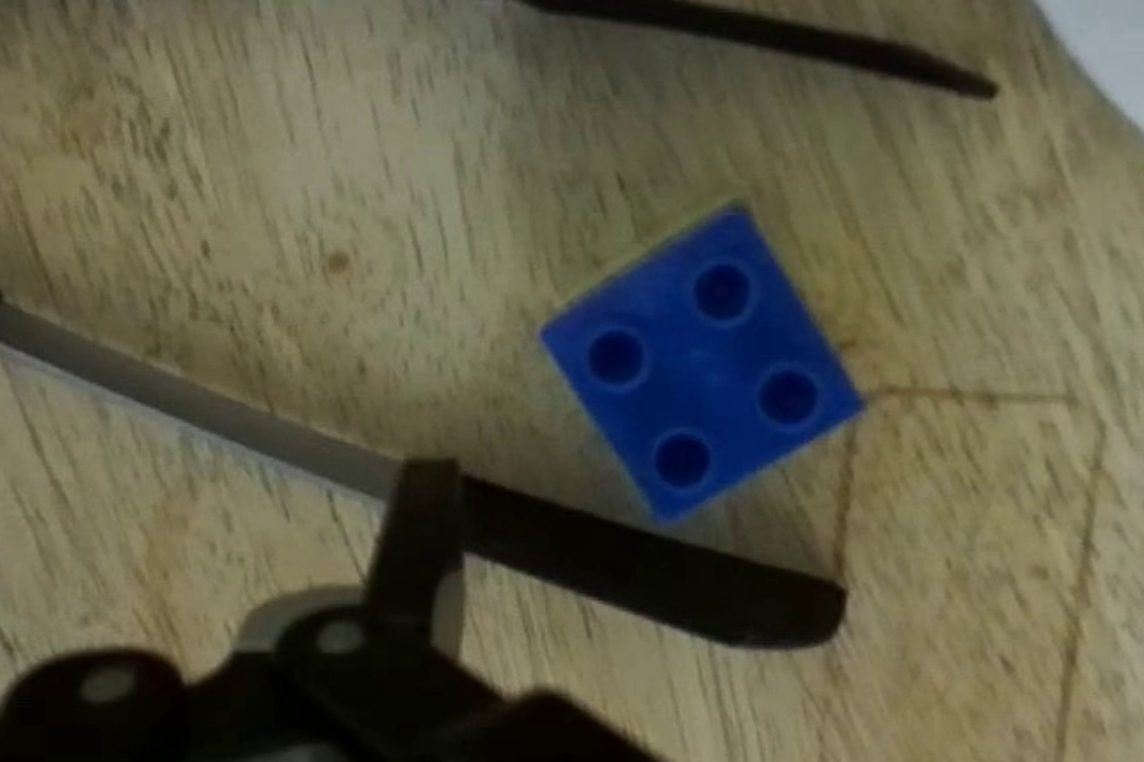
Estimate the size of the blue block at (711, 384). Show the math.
True size: about 3.2 cm
Edge pixels: (636, 264), (764, 468)
Size in pixels = sqrt((764 - 636)^2 + (468 - 264)^2) = 241 px
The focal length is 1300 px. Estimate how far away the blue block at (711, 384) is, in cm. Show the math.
Depth = focal length * true size / size in pixels = 1300 * 3.2 / 241 = 17.3 cm
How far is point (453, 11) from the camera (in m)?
0.20
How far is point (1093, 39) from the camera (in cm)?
18.1
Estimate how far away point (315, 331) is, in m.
0.22
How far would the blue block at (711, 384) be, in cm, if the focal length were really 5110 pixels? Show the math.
Depth = focal length * true size / size in pixels = 5110 * 3.2 / 241 = 67.9 cm
